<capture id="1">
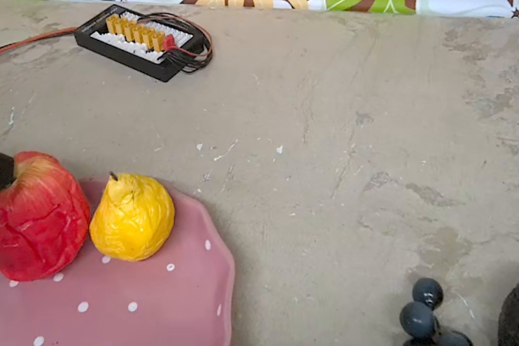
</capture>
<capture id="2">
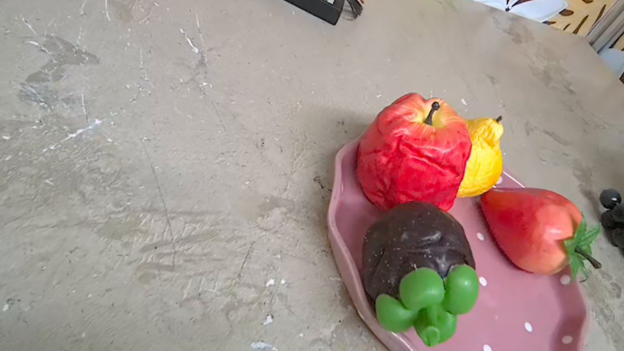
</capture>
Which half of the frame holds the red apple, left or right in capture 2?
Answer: Right.
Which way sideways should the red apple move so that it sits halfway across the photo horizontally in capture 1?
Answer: Right.
